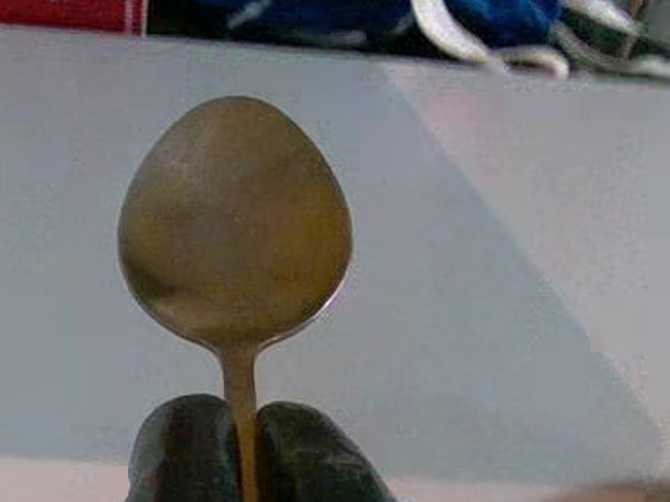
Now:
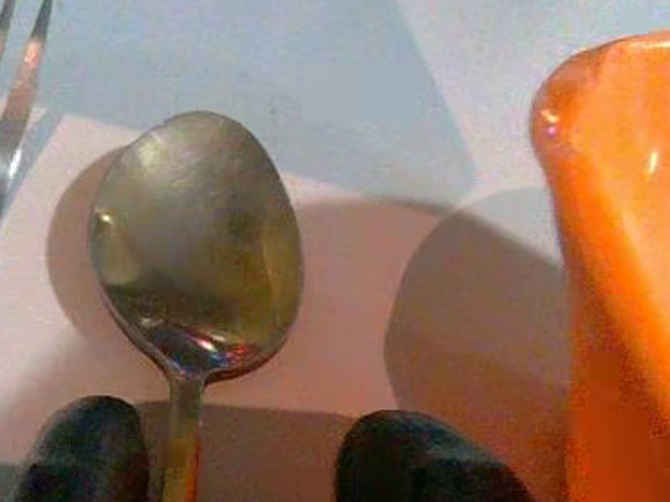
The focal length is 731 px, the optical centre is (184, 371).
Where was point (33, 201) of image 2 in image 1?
out of view
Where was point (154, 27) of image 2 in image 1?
[372, 375]
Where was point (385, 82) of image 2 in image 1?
[559, 366]
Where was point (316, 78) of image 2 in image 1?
[503, 381]
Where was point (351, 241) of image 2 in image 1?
out of view
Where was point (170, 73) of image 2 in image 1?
[395, 416]
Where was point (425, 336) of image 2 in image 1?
out of view
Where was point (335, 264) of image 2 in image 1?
out of view
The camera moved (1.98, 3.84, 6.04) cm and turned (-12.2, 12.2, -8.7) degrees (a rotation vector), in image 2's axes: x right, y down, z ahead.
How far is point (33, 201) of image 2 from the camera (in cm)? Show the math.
Match in image 1: out of view, so can't triangulate
Depth by eye: about 12.2 cm
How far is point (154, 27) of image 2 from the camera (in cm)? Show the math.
Match in image 1: (372, 375)
Lens distortion: small
Without the rotation = (372, 375) rotated by (12.2, -12.2, 8.7) degrees = (223, 236)
Shift in y = 236 - 27 = 209 px
Pixels from centre = 236 - 371 = -135 px
Depth = (focal length * move down - pixels from centre * move ahead) / shift = (731 * 3.84 - (-135) * 6.04) / 209 = (2807.04 - (-815.4)) / 209 = 3622.44 / 209 = 17.3 cm
